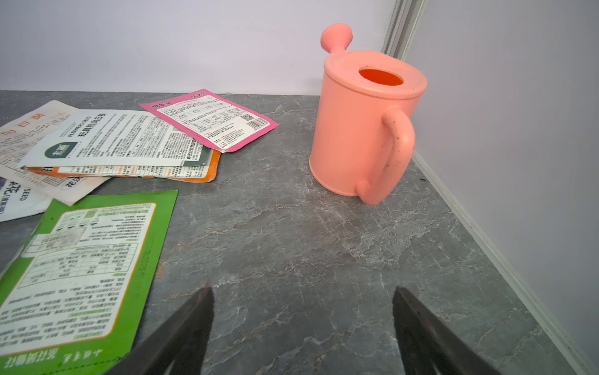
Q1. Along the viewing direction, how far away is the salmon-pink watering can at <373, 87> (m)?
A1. about 0.170 m

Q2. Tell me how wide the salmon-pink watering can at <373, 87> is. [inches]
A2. about 3.5 in

